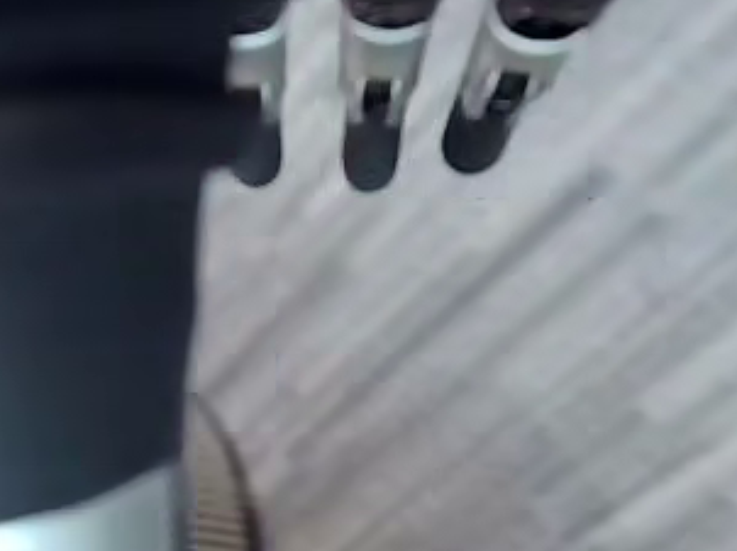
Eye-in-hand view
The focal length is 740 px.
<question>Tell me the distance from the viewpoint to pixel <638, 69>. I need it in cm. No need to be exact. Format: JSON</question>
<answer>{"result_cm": 71}</answer>
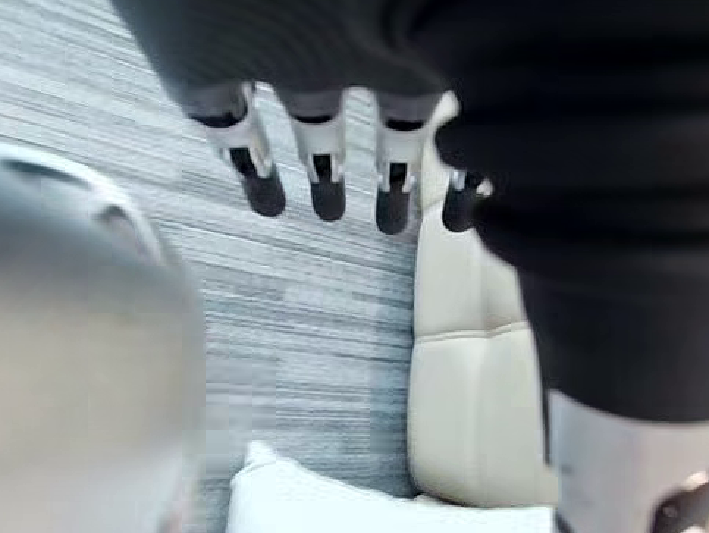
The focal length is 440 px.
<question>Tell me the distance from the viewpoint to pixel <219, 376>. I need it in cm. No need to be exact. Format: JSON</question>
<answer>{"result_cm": 56}</answer>
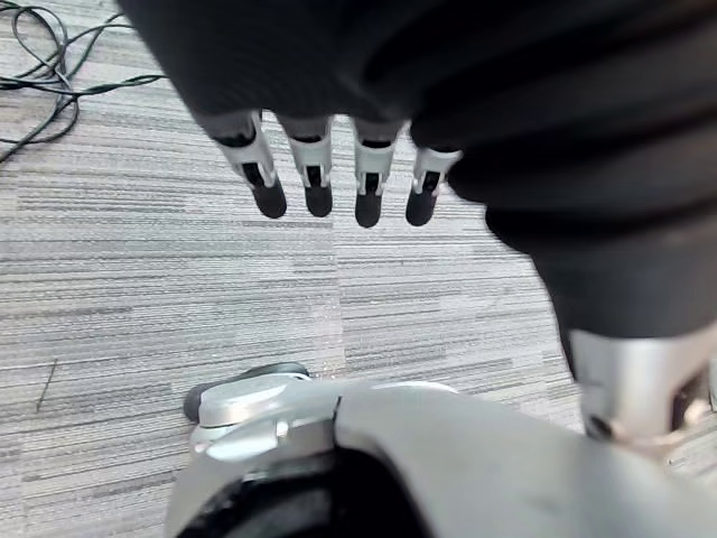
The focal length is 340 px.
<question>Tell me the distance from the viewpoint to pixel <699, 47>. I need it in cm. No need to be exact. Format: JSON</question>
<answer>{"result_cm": 4}</answer>
